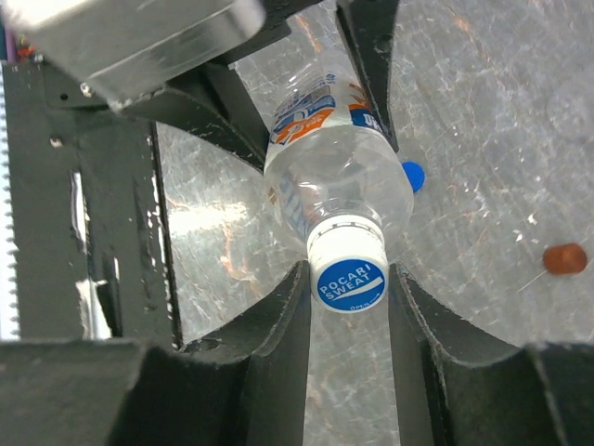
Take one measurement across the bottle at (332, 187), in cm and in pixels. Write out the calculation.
True size ≈ 6.0 cm
Opposite edges: (274, 217), (395, 155)
Size in the image = sqrt((395 - 274)^2 + (217 - 155)^2) = 136 px
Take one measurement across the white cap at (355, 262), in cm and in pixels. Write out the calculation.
True size ≈ 2.7 cm
Opposite edges: (311, 267), (386, 259)
Size in the image = sqrt((386 - 311)^2 + (267 - 259)^2) = 75 px
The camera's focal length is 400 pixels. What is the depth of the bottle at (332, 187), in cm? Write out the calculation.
Distance from the camera = focal length * true size / size in the image = 400 * 6.0 / 136 = 17.6 cm
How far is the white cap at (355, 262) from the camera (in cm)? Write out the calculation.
Distance from the camera = focal length * true size / size in the image = 400 * 2.7 / 75 = 14.4 cm
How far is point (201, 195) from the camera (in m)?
0.362
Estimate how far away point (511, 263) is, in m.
0.400
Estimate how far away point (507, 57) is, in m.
0.448
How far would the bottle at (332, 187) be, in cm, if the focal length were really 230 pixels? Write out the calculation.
Distance from the camera = focal length * true size / size in the image = 230 * 6.0 / 136 = 10.1 cm
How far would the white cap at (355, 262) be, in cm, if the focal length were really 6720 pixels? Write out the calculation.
Distance from the camera = focal length * true size / size in the image = 6720 * 2.7 / 75 = 241.9 cm
